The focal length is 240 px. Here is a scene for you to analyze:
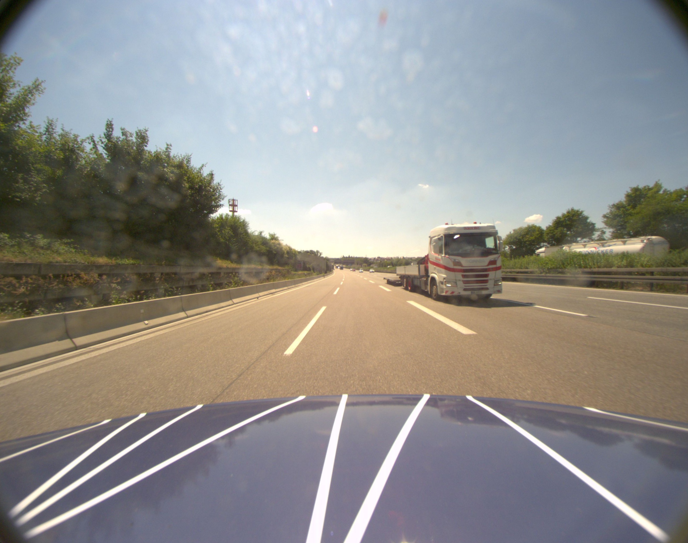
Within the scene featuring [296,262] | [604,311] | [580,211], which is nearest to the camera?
[604,311]

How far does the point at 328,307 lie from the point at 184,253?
29.5ft

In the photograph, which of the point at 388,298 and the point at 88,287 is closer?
the point at 88,287

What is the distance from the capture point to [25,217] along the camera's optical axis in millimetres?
6923

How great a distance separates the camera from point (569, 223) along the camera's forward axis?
42097 mm

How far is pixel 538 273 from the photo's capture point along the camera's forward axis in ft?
61.6

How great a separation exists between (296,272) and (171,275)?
24.8m

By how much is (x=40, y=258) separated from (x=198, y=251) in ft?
28.7

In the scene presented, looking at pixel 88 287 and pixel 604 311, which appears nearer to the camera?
pixel 88 287

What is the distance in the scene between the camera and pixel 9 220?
6726mm

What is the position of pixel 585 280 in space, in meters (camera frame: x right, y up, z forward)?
(14.93, -0.40, 15.01)

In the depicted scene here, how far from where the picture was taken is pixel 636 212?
3087cm

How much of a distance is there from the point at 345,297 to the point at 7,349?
40.2 ft

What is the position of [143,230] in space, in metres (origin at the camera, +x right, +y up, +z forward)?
(-8.91, 1.92, 10.69)

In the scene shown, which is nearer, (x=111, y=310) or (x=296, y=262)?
(x=111, y=310)

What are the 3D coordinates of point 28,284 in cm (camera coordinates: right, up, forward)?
(-780, -25, 595)

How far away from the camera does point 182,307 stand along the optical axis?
8.79 metres

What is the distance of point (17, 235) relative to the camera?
22.5 ft

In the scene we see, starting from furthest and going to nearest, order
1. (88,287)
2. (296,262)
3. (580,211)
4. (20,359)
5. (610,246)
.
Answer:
(580,211) > (296,262) > (610,246) > (88,287) > (20,359)

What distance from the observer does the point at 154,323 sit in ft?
24.4

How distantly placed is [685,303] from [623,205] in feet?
126

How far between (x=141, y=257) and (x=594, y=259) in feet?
80.6

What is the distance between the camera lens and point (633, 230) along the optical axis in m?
30.5
